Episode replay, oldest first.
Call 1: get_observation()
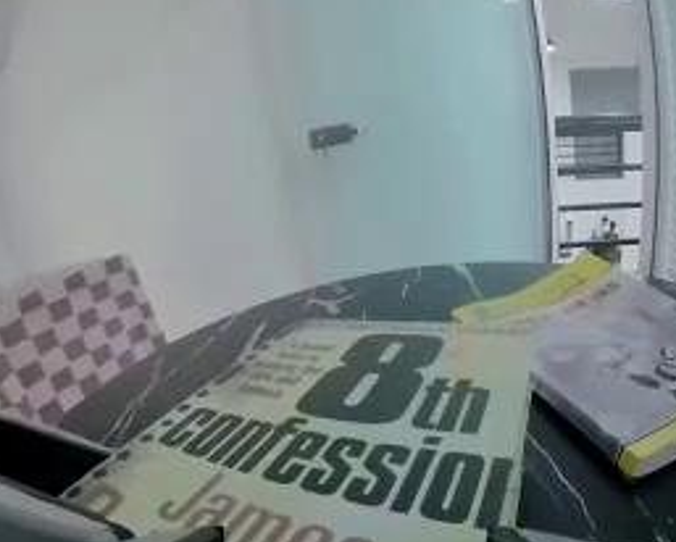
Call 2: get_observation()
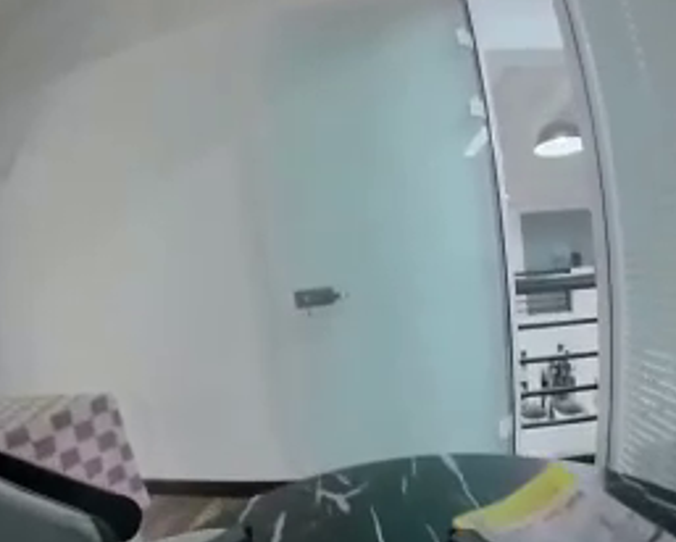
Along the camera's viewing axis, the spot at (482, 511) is 45 centimeters out.
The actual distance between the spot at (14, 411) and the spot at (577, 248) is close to 329 centimeters.
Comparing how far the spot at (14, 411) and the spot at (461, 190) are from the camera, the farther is the spot at (461, 190).
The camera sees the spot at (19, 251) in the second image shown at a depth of 208 centimeters.
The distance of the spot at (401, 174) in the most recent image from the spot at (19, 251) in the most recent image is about 224 centimeters.
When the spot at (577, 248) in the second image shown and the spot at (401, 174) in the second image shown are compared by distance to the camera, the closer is the spot at (401, 174) in the second image shown.
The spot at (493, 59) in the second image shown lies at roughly 201 centimeters from the camera.
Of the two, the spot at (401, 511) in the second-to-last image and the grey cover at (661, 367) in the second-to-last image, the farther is the grey cover at (661, 367) in the second-to-last image.
